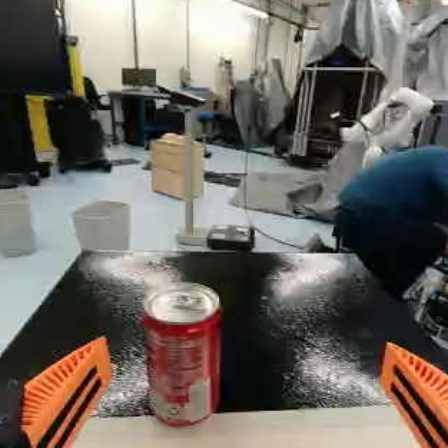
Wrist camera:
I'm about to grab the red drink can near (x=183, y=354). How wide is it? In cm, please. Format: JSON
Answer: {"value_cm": 6}
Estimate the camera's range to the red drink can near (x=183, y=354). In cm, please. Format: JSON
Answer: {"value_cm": 26}
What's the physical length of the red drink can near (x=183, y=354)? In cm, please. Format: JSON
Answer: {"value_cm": 12}
